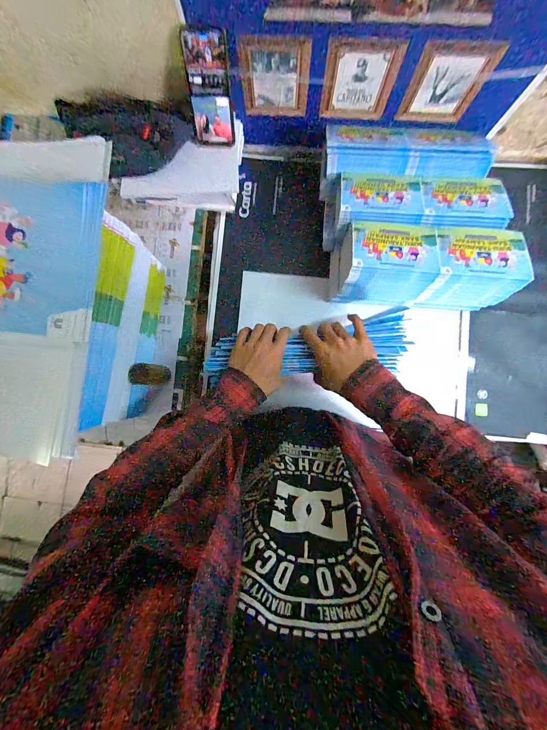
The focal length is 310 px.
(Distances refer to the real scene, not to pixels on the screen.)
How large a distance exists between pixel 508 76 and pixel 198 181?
582mm

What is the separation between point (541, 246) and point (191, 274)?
76.8cm

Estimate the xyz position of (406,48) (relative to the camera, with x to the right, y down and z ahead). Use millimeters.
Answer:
(210, -506, 480)

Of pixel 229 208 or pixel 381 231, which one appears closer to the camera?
pixel 381 231

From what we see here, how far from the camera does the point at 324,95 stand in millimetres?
569

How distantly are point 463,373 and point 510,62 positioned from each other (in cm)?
54.1

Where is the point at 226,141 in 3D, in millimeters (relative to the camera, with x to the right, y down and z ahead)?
(-96, -451, 603)

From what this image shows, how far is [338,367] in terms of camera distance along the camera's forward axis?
448mm

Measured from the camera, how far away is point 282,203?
716mm

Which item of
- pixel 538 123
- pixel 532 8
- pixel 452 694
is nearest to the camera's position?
pixel 452 694

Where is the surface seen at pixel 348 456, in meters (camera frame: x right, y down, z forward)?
(0.088, 0.107, 0.371)

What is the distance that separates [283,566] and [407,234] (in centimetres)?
57.1

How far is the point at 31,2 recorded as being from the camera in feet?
1.505

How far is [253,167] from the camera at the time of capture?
695 millimetres

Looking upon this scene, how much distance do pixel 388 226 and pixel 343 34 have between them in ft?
0.977

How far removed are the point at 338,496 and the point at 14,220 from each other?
566 millimetres

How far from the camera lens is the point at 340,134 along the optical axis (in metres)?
0.611

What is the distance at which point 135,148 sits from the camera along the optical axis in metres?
0.582

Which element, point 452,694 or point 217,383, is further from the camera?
point 217,383

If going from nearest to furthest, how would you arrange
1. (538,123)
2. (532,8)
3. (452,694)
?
(452,694)
(532,8)
(538,123)

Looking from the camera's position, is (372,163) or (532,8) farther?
(372,163)

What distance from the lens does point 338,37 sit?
1.557 feet

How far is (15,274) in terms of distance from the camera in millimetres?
424
